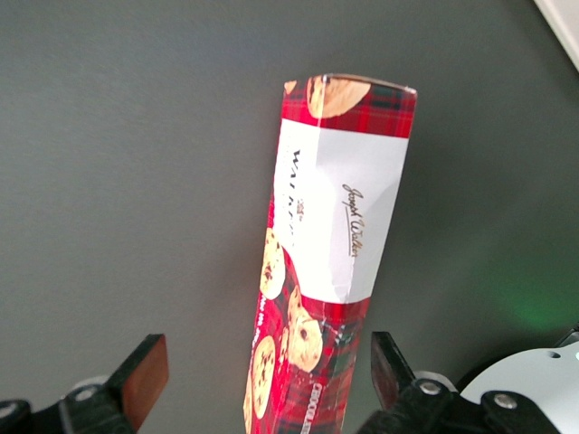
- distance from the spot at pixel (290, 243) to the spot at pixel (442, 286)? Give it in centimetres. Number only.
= 15.3
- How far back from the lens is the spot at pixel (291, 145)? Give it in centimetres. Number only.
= 17.2
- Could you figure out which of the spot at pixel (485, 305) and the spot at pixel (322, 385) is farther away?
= spot at pixel (485, 305)
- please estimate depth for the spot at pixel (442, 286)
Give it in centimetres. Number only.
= 27.2
